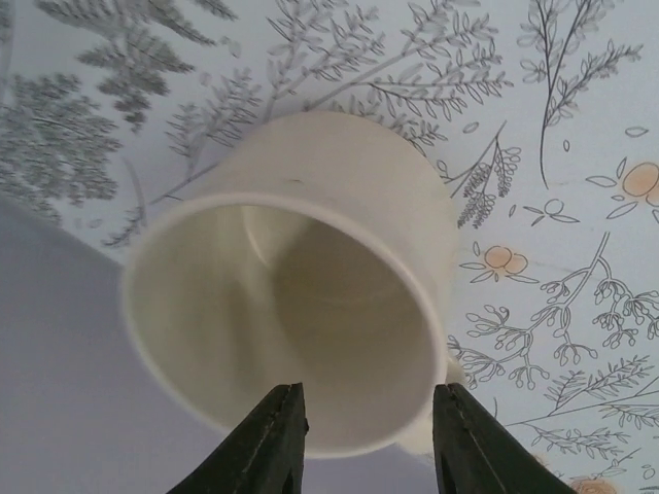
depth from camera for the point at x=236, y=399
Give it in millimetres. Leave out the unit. 149
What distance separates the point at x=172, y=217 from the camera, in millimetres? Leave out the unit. 104
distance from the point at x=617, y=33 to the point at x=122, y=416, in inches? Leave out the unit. 10.5
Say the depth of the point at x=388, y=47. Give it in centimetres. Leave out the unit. 14.9
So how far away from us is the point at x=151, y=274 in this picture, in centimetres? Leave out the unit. 12.7
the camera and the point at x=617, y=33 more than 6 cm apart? Yes
